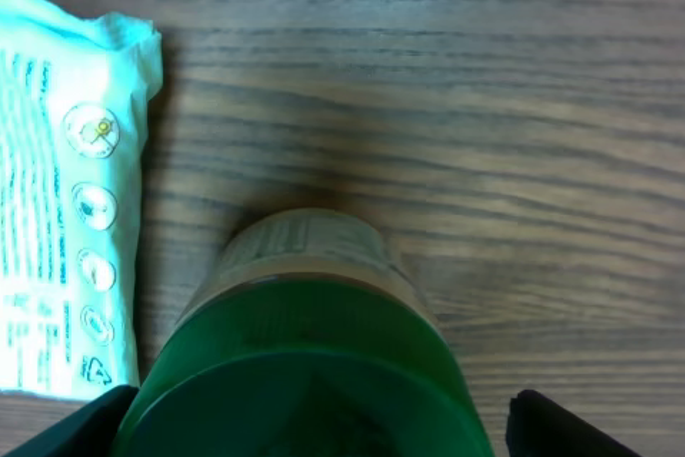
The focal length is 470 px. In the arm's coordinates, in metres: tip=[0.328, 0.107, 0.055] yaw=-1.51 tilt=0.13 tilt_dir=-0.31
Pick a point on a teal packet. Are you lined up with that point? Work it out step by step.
Teal packet: at (17, 85)
Where the gripper would land: (322, 290)
Error right in the image ~ -0.069 m
Error up in the image ~ 0.064 m
Image right, in the arm's axes = (cos(yaw), sin(yaw)) = (cos(-1.51), sin(-1.51)) = (0.061, -0.998)
Image up, in the arm's axes = (-sin(yaw), cos(yaw)) = (0.998, 0.061)
Move = error right * image right + error up * image up = -0.069 * (0.061, -0.998) + 0.064 * (0.998, 0.061) = (0.060, 0.073) m
Goal = tip + move = (0.328, 0.107) + (0.060, 0.073) = (0.388, 0.180) m
Distance to move = sqrt(0.060**2 + 0.073**2) = 0.094 m
Lined up (within 0.02 m)? 0.094 >= 0.02, so no
